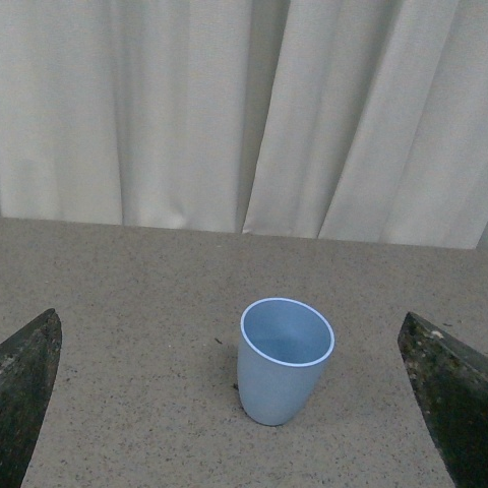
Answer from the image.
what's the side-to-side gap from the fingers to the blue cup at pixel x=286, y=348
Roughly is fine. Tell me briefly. Best guess: 3 inches to the right.
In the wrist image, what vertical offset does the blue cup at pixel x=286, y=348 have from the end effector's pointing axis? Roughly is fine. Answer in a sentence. Move 9 inches down.
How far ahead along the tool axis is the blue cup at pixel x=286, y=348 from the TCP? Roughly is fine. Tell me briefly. Around 9 inches to go.
